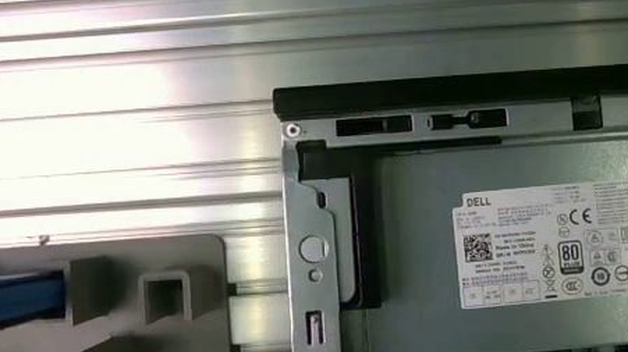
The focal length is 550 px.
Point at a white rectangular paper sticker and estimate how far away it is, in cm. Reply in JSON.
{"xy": [561, 241], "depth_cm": 20.3}
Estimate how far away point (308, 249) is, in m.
0.190
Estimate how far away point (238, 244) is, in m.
0.360
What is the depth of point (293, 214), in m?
0.189
